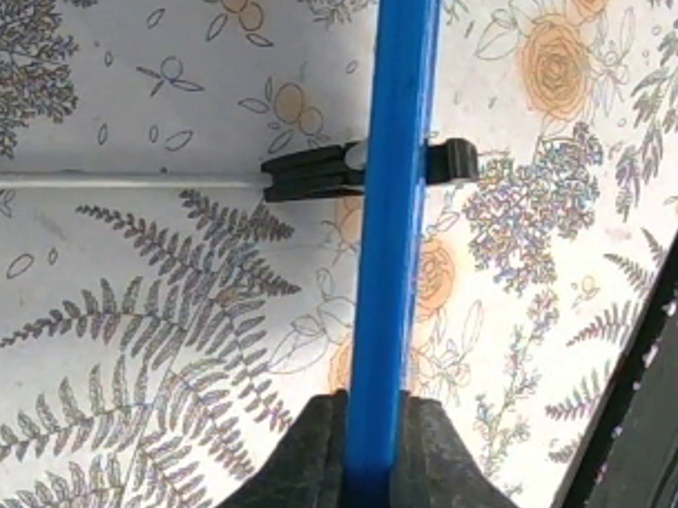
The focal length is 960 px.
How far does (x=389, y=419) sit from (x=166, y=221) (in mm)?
188

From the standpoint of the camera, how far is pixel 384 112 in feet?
0.352

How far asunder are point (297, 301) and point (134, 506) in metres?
0.082

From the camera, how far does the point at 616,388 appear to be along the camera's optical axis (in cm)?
42.1

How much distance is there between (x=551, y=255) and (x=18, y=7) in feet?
0.732

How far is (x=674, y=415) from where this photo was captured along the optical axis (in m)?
0.442

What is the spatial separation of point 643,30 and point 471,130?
113 mm

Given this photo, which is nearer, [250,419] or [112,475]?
[112,475]

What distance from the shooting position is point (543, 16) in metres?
0.381

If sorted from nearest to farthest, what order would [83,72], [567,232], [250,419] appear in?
[83,72] → [250,419] → [567,232]

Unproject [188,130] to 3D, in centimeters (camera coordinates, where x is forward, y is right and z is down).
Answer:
(29.3, -4.5, -3.7)

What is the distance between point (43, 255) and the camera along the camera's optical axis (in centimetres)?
27.0

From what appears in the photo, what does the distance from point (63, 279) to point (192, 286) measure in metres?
0.040

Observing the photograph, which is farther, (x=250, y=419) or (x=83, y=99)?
(x=250, y=419)

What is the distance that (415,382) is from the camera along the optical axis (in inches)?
13.77

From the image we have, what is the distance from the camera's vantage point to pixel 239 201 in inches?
12.00

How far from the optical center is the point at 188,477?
29.7cm

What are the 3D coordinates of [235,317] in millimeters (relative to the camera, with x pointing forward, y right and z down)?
(305, -32, 20)

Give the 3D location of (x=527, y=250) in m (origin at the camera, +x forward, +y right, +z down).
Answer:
(0.381, 0.076, -0.001)

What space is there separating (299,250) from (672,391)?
0.220 m

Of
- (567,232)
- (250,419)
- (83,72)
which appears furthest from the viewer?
(567,232)

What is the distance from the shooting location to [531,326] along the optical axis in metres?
0.384
